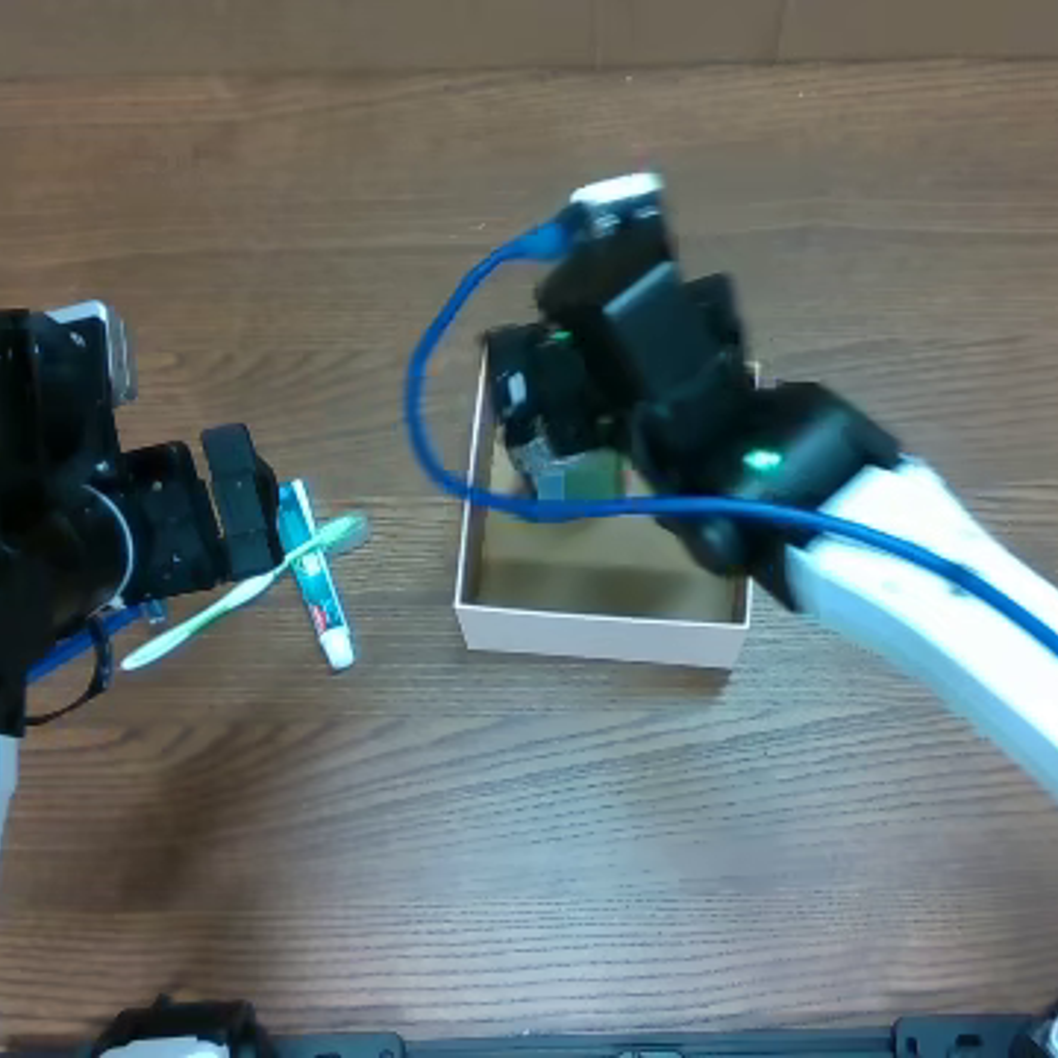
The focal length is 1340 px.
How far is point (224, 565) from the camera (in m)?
0.583
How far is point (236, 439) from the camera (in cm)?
59.1
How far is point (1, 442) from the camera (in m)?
0.474
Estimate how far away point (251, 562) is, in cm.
59.3
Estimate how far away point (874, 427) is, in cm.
52.7
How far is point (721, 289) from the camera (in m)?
0.705
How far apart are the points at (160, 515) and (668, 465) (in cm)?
22.0
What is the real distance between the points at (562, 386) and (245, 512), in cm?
17.5
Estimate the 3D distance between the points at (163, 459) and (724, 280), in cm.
30.3
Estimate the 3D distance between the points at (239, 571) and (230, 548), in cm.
1.1
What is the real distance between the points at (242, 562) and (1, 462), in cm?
13.7
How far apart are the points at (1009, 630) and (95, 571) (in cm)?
34.6
